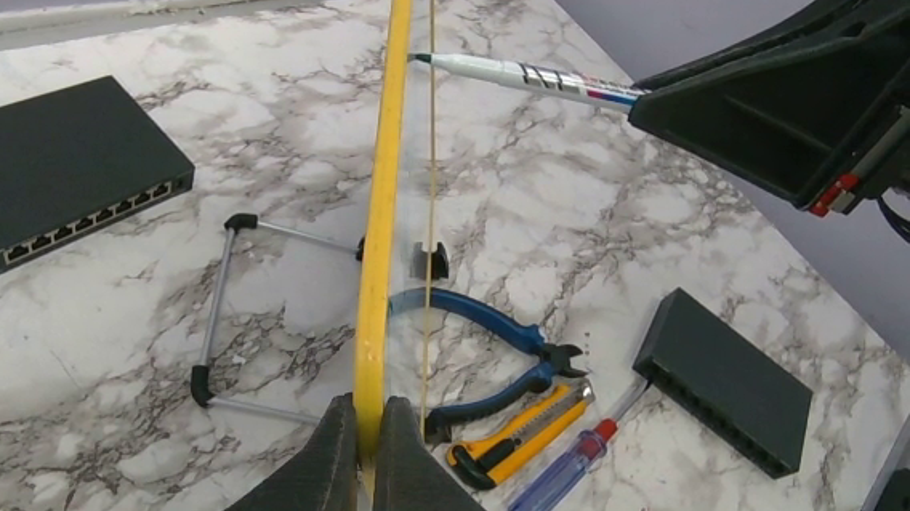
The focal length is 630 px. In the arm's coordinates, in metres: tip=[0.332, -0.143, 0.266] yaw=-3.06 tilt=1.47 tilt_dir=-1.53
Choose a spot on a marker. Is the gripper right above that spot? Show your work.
Marker: at (569, 85)
Going straight down, the gripper lands at: (374, 412)
Error right in the picture ≈ 0.077 m
Error up in the picture ≈ 0.157 m
Picture right, in the arm's axes = (cos(yaw), sin(yaw)) = (cos(-3.06), sin(-3.06)) = (-0.997, -0.082)
Picture up, in the arm's axes = (-sin(yaw), cos(yaw)) = (0.082, -0.997)
Move = error right * picture right + error up * picture up = 0.077 * (-0.997, -0.082) + 0.157 * (0.082, -0.997) = (-0.064, -0.163) m
New position = tip + move = (0.332, -0.143) + (-0.064, -0.163) = (0.268, -0.306) m
Distance to move = sqrt((-0.064)^2 + (-0.163)^2) = 0.175 m
Lined up (within 0.02 m)? 0.175 >= 0.02, so no
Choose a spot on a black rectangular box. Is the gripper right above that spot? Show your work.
Black rectangular box: at (10, 181)
Going straight down, the gripper lands at: (374, 412)
Error right in the picture ≈ -0.181 m
Error up in the picture ≈ 0.232 m
Picture right, in the arm's axes = (cos(yaw), sin(yaw)) = (cos(-3.06), sin(-3.06)) = (-0.997, -0.082)
Picture up, in the arm's axes = (-sin(yaw), cos(yaw)) = (0.082, -0.997)
Move = error right * picture right + error up * picture up = -0.181 * (-0.997, -0.082) + 0.232 * (0.082, -0.997) = (0.199, -0.216) m
New position = tip + move = (0.332, -0.143) + (0.199, -0.216) = (0.531, -0.359) m
Distance to move = sqrt(0.199^2 + (-0.216)^2) = 0.294 m
Lined up (within 0.02 m)? 0.294 >= 0.02, so no
